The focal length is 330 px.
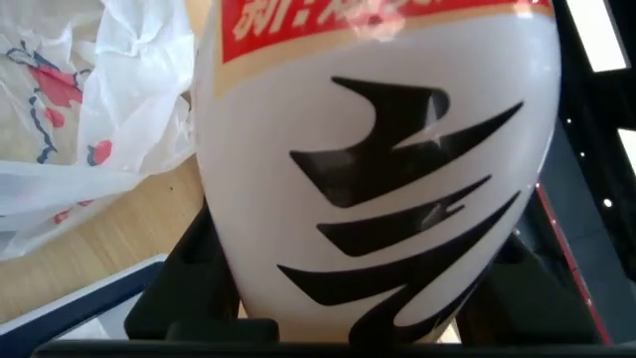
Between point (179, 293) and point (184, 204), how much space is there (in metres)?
0.28

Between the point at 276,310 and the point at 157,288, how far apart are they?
2.7 cm

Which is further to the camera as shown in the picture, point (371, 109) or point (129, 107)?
point (129, 107)

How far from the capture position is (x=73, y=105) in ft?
0.85

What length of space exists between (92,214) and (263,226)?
20.5 centimetres

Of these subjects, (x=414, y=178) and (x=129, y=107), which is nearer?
(x=414, y=178)

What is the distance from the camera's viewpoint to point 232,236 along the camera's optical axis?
0.223 feet

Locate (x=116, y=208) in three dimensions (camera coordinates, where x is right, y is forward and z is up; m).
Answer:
(-0.156, 0.257, -0.023)

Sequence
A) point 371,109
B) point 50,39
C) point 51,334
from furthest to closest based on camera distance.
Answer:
point 50,39 → point 51,334 → point 371,109

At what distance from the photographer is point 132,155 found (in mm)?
240

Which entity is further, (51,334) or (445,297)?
(51,334)

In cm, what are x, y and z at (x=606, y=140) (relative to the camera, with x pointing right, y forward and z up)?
(195.6, 218.0, 25.8)

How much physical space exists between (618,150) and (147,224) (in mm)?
2850

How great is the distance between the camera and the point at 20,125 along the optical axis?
0.22 metres

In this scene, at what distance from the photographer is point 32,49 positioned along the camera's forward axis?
0.25 metres

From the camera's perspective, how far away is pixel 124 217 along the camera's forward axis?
0.856ft

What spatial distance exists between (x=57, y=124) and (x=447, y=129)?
0.29 m

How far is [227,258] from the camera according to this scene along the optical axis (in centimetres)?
7.7

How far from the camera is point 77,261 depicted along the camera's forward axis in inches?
8.40

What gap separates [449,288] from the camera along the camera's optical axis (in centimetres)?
6.8

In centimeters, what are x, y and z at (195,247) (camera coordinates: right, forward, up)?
(-3.1, 8.5, -1.8)

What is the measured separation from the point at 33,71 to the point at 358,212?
30.1 cm

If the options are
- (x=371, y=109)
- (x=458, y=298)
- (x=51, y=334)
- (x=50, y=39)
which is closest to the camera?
(x=371, y=109)
